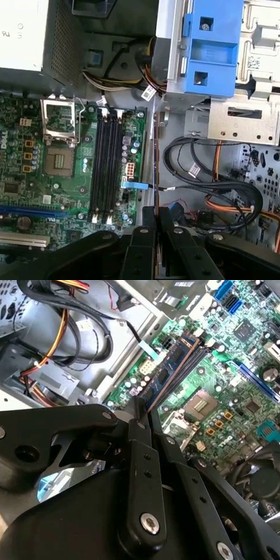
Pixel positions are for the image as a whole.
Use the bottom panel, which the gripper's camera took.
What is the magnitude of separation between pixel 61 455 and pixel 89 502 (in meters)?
0.03

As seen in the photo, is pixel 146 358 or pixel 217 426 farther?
pixel 217 426

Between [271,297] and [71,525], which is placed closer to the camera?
[71,525]

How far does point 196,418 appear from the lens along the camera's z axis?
1.193 feet

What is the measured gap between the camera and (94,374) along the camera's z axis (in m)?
0.34

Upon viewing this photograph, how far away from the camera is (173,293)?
237 millimetres

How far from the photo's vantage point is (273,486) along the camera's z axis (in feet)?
0.97

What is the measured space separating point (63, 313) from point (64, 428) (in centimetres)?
21.4

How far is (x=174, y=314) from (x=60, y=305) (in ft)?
0.46

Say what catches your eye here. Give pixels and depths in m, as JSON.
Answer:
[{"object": "ram", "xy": [171, 368], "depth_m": 0.149}]

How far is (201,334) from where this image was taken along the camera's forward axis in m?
0.28

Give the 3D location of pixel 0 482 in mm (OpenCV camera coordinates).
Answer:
(-40, 18, 64)

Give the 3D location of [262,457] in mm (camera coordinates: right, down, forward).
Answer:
(176, 54, 334)

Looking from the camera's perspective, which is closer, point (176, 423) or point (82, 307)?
point (82, 307)

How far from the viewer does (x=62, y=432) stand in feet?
0.28

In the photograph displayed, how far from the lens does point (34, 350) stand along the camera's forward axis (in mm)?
266

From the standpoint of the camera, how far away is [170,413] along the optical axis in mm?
359
